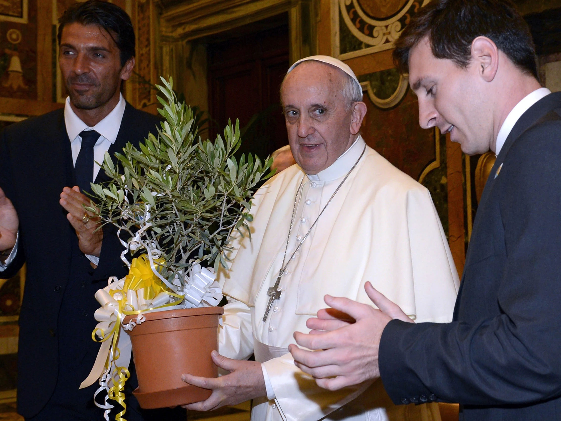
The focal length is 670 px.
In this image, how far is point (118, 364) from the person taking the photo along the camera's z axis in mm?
1843

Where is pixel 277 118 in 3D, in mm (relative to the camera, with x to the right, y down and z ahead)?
(-36, -987, 7195)

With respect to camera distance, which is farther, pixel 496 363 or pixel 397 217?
pixel 397 217

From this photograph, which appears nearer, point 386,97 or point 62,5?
point 386,97

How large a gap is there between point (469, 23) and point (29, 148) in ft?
5.85

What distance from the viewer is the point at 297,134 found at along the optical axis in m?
2.32

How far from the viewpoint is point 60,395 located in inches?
90.0

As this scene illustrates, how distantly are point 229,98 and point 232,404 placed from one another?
6.28m

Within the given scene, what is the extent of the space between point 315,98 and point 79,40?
3.26 ft

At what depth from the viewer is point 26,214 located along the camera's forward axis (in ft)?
8.10

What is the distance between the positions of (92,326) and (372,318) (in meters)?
1.31

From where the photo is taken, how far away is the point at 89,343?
7.62ft

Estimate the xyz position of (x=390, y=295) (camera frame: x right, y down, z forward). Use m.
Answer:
(0.34, 0.26, 2.07)

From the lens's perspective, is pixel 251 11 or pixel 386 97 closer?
pixel 386 97

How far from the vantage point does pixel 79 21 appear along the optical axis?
266cm

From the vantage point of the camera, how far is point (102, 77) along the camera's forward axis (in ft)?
8.59

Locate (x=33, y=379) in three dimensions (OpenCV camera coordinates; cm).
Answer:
(-83, 57, 230)

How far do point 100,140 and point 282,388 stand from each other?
1.22 m

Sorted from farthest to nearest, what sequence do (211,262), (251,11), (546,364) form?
(251,11)
(211,262)
(546,364)

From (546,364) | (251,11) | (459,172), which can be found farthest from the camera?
(251,11)

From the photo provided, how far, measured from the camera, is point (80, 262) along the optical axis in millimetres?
2397

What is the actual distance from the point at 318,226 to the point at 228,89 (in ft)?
18.8

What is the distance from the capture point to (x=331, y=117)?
2.32 meters
